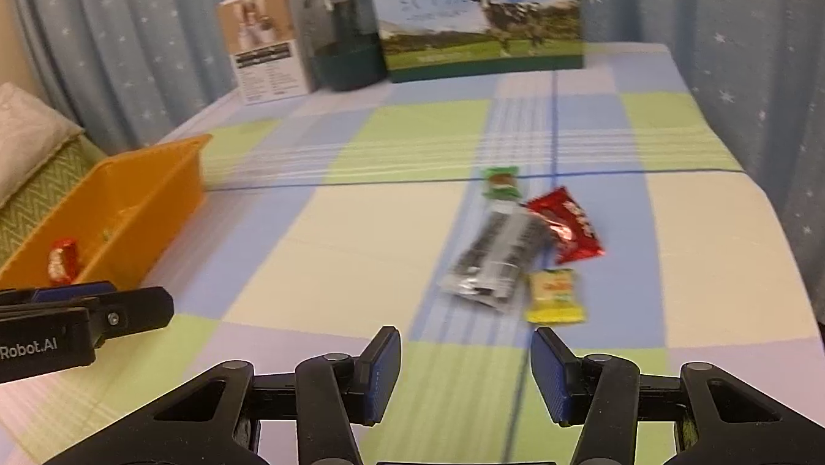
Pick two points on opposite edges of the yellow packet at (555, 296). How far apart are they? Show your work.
True size ≈ 2.8 cm
Opposite edges: (530, 298), (579, 296)
Size in pixels = √((579 − 530)² + (298 − 296)²) = 49 px
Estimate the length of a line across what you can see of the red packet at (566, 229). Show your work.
True size ≈ 5.0 cm
Opposite edges: (548, 192), (581, 260)
Size in pixels = √((581 − 548)² + (260 − 192)²) = 76 px
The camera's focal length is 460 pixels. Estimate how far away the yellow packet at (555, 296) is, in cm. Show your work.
Distance from the camera = focal length × true size / size in pixels = 460 × 2.8 / 49 = 26.3 cm
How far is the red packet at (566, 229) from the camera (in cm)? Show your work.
Distance from the camera = focal length × true size / size in pixels = 460 × 5.0 / 76 = 30.3 cm
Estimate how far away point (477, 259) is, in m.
0.274
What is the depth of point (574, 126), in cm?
43.0
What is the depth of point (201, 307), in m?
0.308
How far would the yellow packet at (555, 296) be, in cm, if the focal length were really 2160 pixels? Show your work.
Distance from the camera = focal length × true size / size in pixels = 2160 × 2.8 / 49 = 123.4 cm
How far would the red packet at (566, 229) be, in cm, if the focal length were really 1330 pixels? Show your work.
Distance from the camera = focal length × true size / size in pixels = 1330 × 5.0 / 76 = 87.5 cm
